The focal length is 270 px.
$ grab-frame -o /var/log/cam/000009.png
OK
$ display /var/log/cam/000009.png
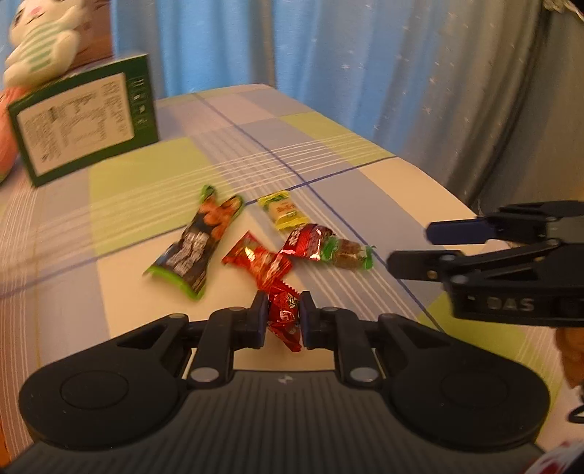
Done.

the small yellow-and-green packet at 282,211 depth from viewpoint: 0.241 meters
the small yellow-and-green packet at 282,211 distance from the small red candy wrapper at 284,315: 0.121 meters
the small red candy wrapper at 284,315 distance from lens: 0.136 meters
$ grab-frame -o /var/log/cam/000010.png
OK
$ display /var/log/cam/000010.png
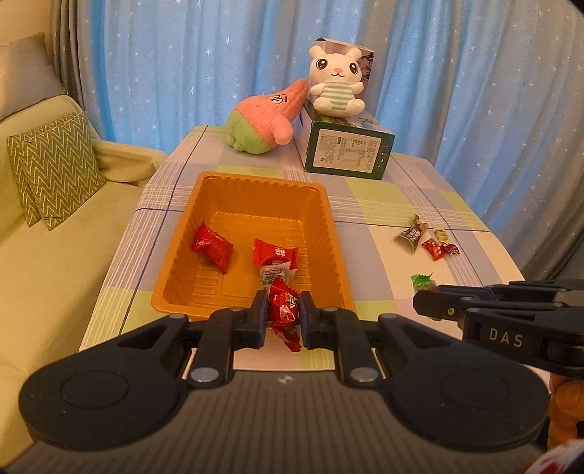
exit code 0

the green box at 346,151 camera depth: 0.600 meters
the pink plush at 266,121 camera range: 0.600 meters
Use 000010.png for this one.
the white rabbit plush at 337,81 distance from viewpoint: 0.535 meters
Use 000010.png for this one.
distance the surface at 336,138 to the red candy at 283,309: 0.519 meters
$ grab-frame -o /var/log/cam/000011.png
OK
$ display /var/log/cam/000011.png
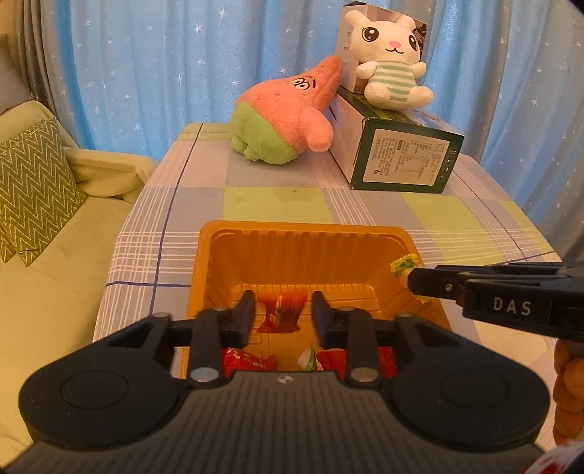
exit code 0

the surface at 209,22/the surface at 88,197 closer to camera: the surface at 209,22
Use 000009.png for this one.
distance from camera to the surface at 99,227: 0.217 meters
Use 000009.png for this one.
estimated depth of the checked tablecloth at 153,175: 0.280 meters
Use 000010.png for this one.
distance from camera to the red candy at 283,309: 0.137 meters
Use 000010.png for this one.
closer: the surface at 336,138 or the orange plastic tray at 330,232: the orange plastic tray at 330,232
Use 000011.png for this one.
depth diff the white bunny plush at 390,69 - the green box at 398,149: -0.052 meters
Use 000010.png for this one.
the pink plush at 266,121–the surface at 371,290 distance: 0.441 meters
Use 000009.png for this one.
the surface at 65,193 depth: 0.249 meters
